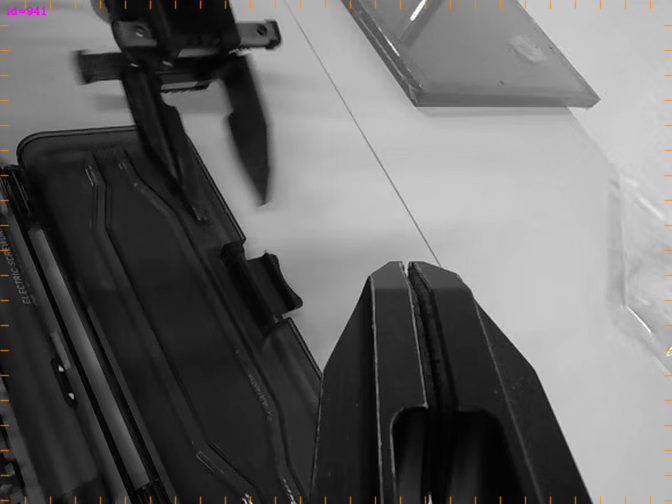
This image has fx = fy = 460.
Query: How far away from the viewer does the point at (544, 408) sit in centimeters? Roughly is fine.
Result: 6 centimeters.
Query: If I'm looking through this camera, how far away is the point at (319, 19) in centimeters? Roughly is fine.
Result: 44 centimeters.
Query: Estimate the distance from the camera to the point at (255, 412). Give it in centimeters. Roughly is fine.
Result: 20 centimeters.
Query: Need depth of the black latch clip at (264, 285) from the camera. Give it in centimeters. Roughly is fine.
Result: 23 centimeters.
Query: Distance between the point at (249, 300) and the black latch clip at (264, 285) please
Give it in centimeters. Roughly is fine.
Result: 1 centimeter.
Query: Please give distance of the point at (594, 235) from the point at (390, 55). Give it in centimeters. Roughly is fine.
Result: 27 centimeters.
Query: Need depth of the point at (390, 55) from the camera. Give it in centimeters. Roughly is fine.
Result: 44 centimeters.
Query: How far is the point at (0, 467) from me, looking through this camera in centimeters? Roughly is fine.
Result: 14 centimeters.
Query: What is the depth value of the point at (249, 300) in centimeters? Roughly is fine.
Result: 22 centimeters.
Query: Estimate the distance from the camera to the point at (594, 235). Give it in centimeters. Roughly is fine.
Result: 44 centimeters.
